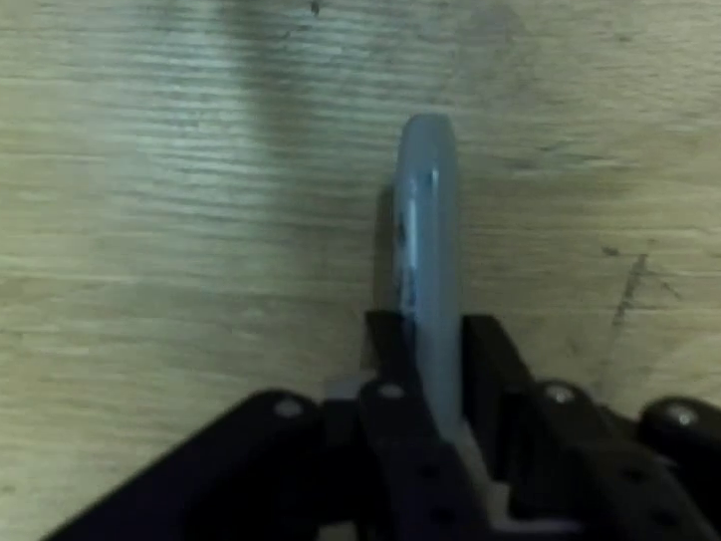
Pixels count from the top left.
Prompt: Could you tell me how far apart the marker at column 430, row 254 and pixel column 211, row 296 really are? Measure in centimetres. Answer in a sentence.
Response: The direct distance between the marker at column 430, row 254 and pixel column 211, row 296 works out to 6.7 cm.

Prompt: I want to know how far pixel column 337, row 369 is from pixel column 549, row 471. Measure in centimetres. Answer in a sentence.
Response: The distance of pixel column 337, row 369 from pixel column 549, row 471 is about 9.1 cm.

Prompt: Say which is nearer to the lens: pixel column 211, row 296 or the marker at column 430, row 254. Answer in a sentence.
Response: Between the marker at column 430, row 254 and pixel column 211, row 296, the nearer to the camera turns out to be the marker at column 430, row 254.

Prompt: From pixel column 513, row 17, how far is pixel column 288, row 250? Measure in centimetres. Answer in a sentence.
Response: A string stretched from pixel column 513, row 17 to pixel column 288, row 250 would measure 9.2 cm.

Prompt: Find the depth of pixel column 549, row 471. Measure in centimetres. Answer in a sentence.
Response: From the lens, pixel column 549, row 471 is about 12.3 cm away.

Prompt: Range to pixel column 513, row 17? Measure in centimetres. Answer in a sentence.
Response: The image puts pixel column 513, row 17 at a depth of 21.5 cm.

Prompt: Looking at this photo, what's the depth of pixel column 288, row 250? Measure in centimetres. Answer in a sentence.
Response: The distance between the lens and pixel column 288, row 250 is 20.6 cm.

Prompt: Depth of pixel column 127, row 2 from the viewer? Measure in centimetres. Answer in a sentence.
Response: The camera is separated from pixel column 127, row 2 by 20.7 cm.

